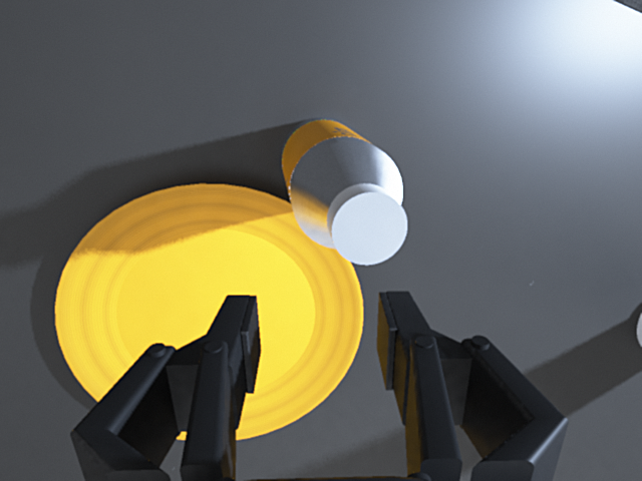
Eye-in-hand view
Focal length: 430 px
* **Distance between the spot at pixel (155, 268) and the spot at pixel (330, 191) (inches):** 7.2 inches
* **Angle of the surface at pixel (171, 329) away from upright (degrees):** 90°
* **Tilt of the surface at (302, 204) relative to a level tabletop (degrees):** 64°
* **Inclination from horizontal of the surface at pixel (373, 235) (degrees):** 0°
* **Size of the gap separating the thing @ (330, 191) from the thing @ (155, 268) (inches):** 0.3 inches
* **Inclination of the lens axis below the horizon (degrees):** 67°
